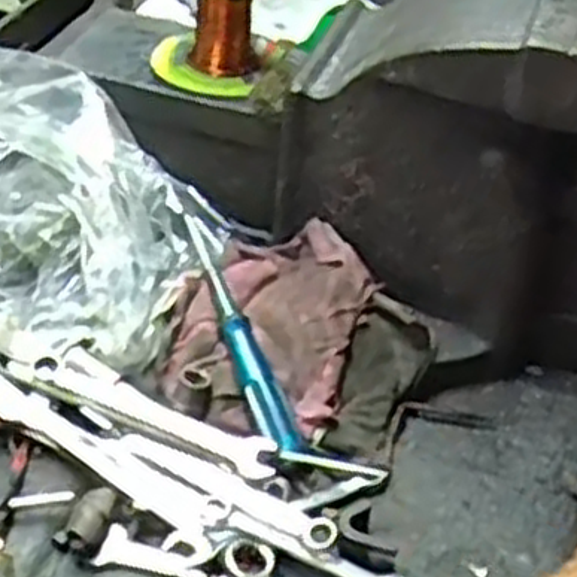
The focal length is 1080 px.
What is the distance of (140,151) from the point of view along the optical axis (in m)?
0.753

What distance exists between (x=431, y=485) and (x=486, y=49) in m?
0.271

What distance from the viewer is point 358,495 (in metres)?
0.663

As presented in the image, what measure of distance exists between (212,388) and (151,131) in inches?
7.29

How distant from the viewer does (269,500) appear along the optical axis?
0.634m

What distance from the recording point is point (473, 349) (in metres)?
0.725

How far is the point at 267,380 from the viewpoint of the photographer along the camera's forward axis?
67.8 centimetres

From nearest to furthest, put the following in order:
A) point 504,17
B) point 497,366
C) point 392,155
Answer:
point 504,17 → point 392,155 → point 497,366

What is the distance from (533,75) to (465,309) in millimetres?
205

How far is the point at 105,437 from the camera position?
2.184 feet

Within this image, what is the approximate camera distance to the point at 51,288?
75.0cm

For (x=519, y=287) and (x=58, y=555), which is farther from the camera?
(x=519, y=287)

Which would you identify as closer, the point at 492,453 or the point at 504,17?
the point at 504,17

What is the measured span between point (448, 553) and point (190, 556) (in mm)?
153

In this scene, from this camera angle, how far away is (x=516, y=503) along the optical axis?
0.678 meters

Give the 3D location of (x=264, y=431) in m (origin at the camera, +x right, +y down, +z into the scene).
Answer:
(-0.014, 0.086, 0.667)

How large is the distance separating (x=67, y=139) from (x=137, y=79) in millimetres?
63

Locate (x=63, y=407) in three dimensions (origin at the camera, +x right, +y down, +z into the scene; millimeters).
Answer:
(-138, 73, 678)

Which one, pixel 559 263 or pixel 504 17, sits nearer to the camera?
pixel 504 17

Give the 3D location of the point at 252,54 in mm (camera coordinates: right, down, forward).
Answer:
(-26, -167, 763)

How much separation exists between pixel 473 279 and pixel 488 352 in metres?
0.052

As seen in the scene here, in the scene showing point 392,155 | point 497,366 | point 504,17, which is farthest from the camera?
point 497,366

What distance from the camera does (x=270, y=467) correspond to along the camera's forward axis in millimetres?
638
